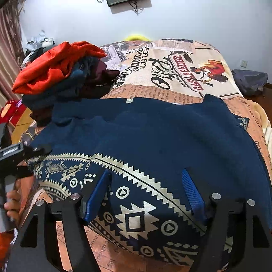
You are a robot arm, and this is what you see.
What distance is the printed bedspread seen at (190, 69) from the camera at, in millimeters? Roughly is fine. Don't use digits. four hundred twenty-eight millimetres
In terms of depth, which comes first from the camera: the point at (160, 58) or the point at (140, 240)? the point at (140, 240)
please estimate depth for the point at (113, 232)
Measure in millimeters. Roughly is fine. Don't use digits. eighty-nine millimetres
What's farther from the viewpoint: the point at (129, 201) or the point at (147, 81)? the point at (147, 81)
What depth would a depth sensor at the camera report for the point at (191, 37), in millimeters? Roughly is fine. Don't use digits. nine hundred twenty-nine millimetres
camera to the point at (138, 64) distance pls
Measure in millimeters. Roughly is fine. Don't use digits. four hundred eighty-seven millimetres
